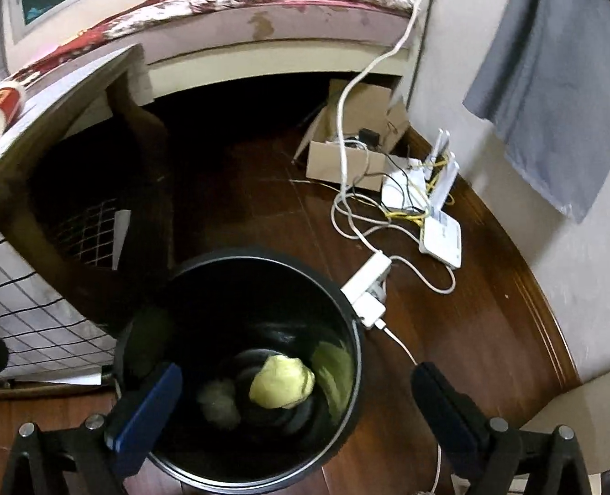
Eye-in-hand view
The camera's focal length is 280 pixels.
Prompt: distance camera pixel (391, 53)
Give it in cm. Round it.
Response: 36

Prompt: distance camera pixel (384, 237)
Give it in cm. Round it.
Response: 62

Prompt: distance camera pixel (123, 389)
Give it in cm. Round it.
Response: 19

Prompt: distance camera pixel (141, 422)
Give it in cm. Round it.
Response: 6

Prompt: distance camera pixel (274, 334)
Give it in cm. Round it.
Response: 41

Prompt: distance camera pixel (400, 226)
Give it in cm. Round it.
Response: 64

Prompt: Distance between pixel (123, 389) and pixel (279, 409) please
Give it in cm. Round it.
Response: 26

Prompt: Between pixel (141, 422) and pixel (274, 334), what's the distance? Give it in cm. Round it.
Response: 36

